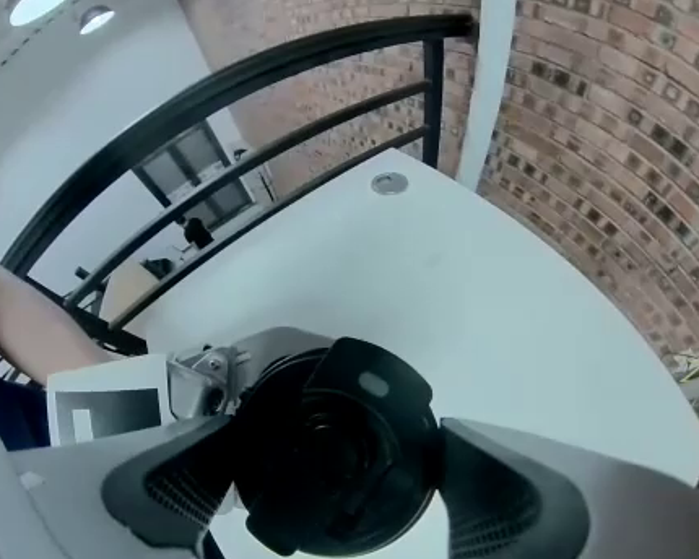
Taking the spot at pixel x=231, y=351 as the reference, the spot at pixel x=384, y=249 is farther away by 21.6 cm.
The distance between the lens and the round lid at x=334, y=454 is 8.8 cm.
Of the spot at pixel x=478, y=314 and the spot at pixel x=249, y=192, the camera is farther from the spot at pixel x=249, y=192.
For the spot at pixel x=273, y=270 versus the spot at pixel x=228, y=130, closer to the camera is the spot at pixel x=273, y=270.
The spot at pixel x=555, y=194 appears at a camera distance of 74.5 cm.
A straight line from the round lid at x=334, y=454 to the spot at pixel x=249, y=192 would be 478.5 cm long.
